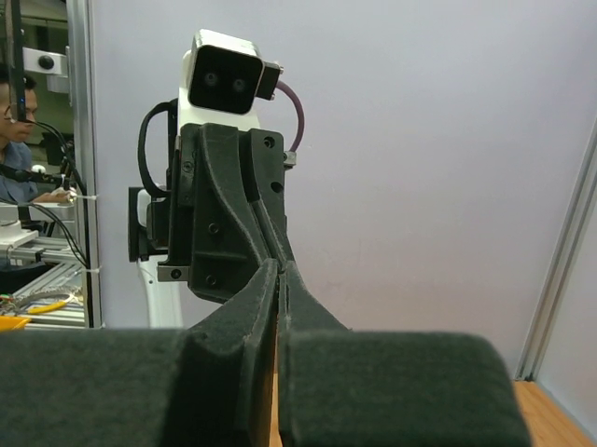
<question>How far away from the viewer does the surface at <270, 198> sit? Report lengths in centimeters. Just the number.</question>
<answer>19.7</answer>
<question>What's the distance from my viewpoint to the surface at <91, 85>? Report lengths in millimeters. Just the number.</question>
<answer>666</answer>
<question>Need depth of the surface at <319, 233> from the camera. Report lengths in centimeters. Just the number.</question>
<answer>77.3</answer>
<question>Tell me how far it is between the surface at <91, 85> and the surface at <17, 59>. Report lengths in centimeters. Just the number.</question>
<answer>13.6</answer>
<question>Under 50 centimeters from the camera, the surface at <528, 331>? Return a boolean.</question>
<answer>False</answer>
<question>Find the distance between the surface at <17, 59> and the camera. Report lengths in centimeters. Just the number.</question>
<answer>53.6</answer>
